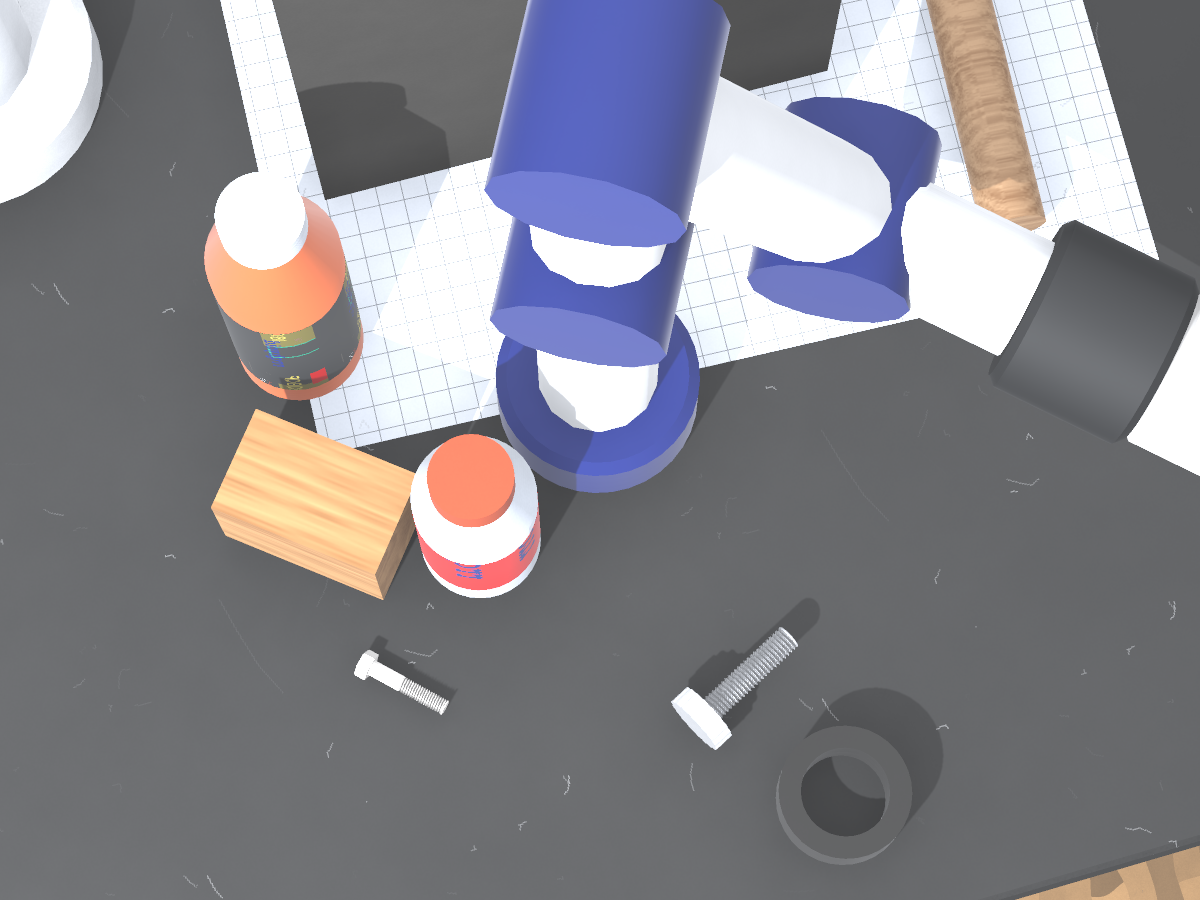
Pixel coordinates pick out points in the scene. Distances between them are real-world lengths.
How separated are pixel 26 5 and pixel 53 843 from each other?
314mm

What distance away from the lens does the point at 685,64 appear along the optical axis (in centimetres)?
86.9

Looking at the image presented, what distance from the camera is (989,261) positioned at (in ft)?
3.56

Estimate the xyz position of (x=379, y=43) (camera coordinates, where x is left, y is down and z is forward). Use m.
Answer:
(0.075, -0.138, 1.079)

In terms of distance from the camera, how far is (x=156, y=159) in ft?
4.00

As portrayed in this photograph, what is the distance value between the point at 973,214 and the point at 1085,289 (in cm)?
4.8

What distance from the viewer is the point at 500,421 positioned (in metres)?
1.19

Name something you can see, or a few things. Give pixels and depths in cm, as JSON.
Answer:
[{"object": "block", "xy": [317, 504], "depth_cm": 113.8}]

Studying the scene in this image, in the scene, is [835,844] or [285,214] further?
[835,844]

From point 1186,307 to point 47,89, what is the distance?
42.9 centimetres

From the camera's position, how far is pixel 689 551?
1182 mm

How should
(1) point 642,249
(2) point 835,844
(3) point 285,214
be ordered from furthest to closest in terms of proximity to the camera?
(2) point 835,844
(3) point 285,214
(1) point 642,249

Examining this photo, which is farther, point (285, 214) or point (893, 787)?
point (893, 787)

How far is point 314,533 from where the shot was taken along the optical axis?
3.726 ft

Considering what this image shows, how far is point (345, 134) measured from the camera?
1153 millimetres

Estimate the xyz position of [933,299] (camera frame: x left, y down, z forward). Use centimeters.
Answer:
(-11.4, -5.2, 109.0)

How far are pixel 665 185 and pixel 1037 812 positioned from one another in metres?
0.39

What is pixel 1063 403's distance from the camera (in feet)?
3.57
